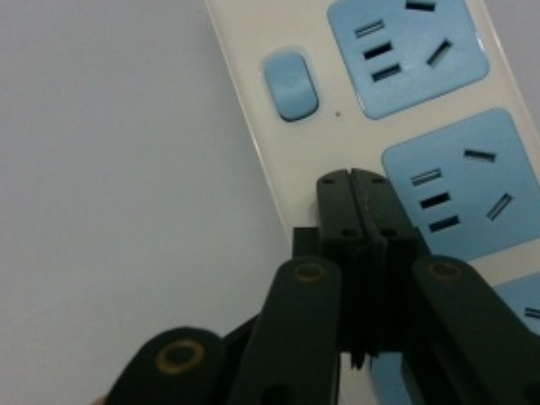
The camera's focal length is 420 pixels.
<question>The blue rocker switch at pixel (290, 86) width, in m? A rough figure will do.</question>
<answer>0.01 meters</answer>
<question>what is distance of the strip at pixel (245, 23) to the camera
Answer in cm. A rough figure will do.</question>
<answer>12 centimeters</answer>
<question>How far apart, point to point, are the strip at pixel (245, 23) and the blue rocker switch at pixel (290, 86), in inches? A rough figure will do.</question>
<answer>1 inch</answer>
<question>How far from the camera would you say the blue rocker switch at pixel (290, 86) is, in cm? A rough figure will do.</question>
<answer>11 centimeters</answer>
